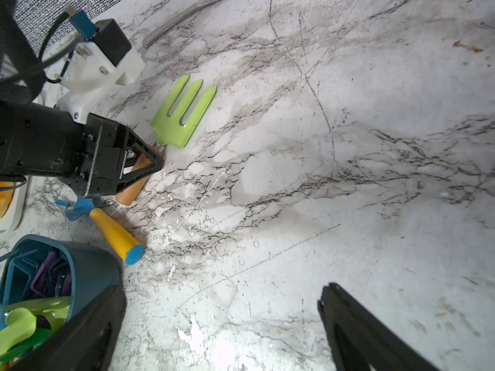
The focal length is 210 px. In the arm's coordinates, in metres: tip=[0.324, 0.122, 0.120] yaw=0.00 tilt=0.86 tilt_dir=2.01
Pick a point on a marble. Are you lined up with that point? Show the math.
Marble: at (346, 173)
Where the gripper would land if lowered vertically: (276, 273)
Offset right in the image ~ 0.068 m
Offset up in the image ~ 0.081 m
Image right, in the arm's axes = (cos(yaw), sin(yaw)) = (cos(0.00), sin(0.00)) = (1.000, 0.000)
Image up, in the arm's axes = (-sin(yaw), cos(yaw)) = (0.000, 1.000)
Move = offset right * image right + offset up * image up = 0.068 * (1.000, 0.000) + 0.081 * (0.000, 1.000) = (0.068, 0.081) m
Target = tip + move = (0.324, 0.122) + (0.068, 0.081) = (0.392, 0.203) m
Length of the move = sqrt(0.068**2 + 0.081**2) = 0.106 m
Lined up (within 0.02 m)? 0.106 >= 0.02, so no
